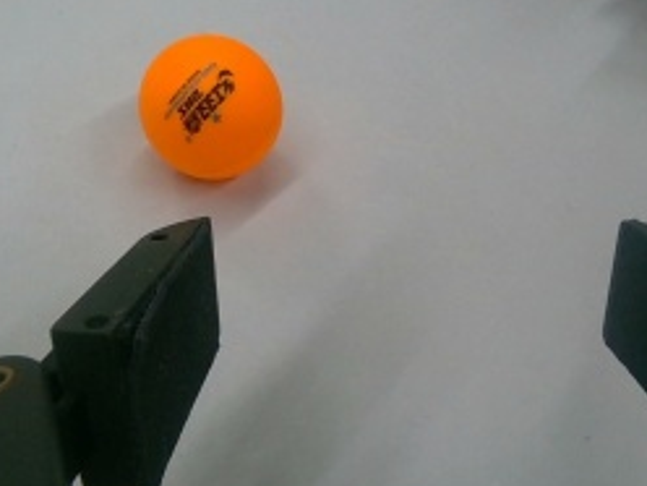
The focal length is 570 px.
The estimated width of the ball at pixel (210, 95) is 0.04m.
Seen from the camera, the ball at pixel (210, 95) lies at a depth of 0.14m.
